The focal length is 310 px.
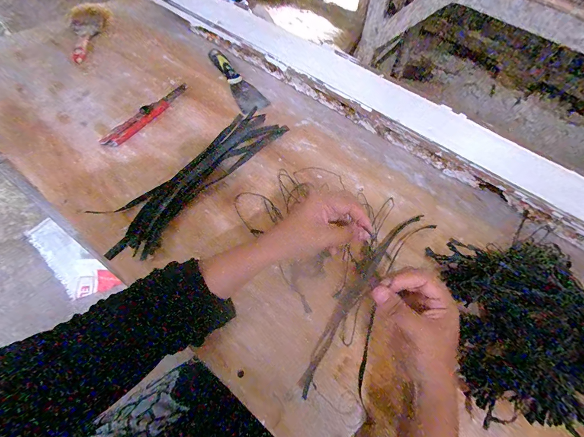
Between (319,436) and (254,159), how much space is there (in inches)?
15.40

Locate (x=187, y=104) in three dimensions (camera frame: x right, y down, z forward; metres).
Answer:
(-0.197, -0.215, 0.574)

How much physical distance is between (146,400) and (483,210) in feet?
1.929

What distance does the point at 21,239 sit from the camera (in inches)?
49.45

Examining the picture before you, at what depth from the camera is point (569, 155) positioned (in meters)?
1.889

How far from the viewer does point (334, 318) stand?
0.383 m

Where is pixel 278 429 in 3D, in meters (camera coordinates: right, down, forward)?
(-0.014, 0.223, 0.321)

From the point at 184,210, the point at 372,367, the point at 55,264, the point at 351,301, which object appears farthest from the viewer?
the point at 55,264

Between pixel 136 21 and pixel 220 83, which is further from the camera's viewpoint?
pixel 136 21

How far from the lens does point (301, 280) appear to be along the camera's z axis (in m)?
0.407

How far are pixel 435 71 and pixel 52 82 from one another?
226.1cm

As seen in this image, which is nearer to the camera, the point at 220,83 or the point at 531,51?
the point at 220,83

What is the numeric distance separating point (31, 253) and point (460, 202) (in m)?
1.518

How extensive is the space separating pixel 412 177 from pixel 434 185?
1.53 inches

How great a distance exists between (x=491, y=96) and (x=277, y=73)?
6.551 ft

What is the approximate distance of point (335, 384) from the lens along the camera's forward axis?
34.6 cm

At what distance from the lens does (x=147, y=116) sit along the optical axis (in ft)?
1.783

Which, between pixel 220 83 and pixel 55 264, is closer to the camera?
pixel 220 83

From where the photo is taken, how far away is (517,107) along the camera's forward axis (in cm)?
194.8

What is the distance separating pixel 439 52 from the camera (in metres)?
2.050

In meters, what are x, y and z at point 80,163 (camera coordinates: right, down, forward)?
(-0.340, -0.089, 0.490)

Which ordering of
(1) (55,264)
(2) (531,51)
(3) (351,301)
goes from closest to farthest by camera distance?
1. (3) (351,301)
2. (1) (55,264)
3. (2) (531,51)

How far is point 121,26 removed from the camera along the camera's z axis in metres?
0.702
